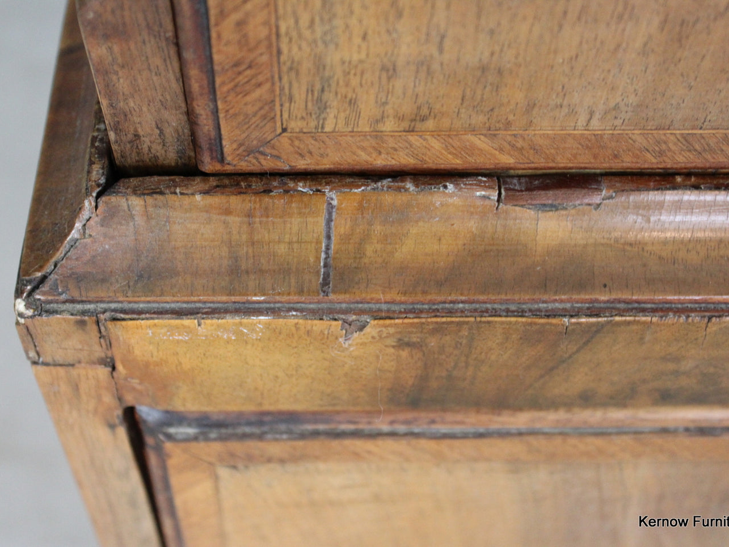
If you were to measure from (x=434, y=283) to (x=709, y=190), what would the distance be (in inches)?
7.1

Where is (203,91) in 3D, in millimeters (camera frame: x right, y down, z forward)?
(-88, -100, 374)

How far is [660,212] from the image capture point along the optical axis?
42 centimetres

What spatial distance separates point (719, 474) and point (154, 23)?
1.80ft

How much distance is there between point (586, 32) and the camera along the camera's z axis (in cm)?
36

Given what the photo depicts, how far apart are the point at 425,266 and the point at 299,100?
121mm

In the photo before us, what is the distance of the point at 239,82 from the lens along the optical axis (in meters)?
0.37

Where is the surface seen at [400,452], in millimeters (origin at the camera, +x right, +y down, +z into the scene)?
(28, 141, 538)

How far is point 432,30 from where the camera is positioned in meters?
0.35

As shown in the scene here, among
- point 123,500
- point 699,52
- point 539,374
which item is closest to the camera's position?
point 699,52

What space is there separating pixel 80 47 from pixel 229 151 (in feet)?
0.69

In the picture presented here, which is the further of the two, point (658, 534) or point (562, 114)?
point (658, 534)

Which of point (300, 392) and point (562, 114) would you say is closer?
point (562, 114)

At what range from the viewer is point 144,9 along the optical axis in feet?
1.12

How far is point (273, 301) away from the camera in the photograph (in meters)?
0.41

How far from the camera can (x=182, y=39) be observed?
35 centimetres

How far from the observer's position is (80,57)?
1.71 feet

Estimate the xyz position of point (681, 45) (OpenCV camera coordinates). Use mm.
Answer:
(168, -122, 365)

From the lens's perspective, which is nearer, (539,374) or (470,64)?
(470,64)

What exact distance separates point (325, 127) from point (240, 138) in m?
0.05

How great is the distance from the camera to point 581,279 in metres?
0.41

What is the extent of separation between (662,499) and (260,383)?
375 mm

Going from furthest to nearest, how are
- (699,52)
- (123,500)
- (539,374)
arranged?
1. (123,500)
2. (539,374)
3. (699,52)
